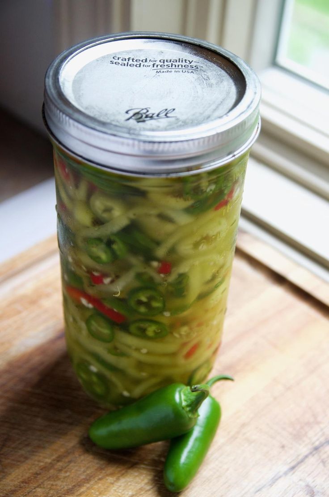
In this image, the depth of the mason jar located at (x=148, y=202) is roughly 43.5 centimeters.
In this image, the depth of the green pepper slice located at (x=106, y=249) is roughly 45.5 centimeters.
In this image, the depth of the pickled jalapeno slice located at (x=148, y=328) is roughly 48.0 centimeters.
